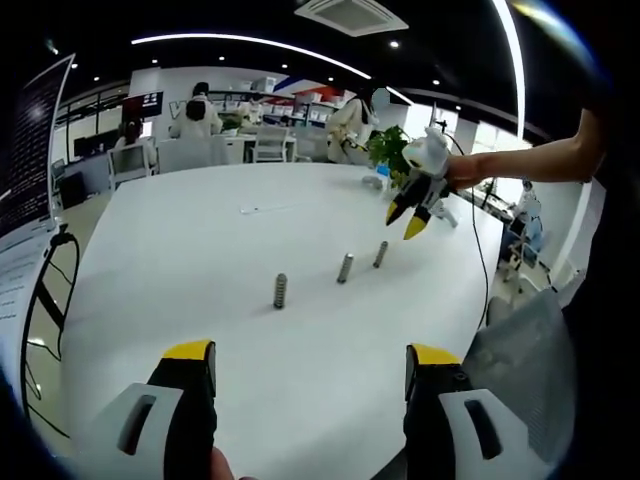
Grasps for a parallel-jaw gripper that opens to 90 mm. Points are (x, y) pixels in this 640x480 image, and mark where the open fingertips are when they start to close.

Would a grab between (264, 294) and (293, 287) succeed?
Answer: Yes

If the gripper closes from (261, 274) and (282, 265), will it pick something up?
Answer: No

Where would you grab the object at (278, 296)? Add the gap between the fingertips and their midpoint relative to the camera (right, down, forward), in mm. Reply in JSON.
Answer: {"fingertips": [[262, 299], [296, 287]], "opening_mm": 55, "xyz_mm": [-48, 60, 283]}

